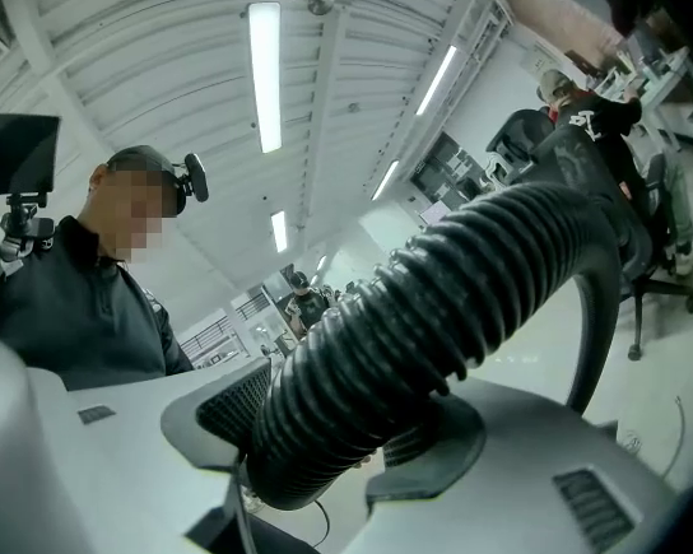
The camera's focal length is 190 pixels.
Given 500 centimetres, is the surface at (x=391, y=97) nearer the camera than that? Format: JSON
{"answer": true}
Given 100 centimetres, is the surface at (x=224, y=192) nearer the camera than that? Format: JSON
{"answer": false}
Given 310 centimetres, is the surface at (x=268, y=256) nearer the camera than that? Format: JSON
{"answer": false}
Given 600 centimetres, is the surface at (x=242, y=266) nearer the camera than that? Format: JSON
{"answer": true}
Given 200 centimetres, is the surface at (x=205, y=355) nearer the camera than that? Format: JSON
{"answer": false}
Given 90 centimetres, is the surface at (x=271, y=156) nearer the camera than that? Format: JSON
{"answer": false}
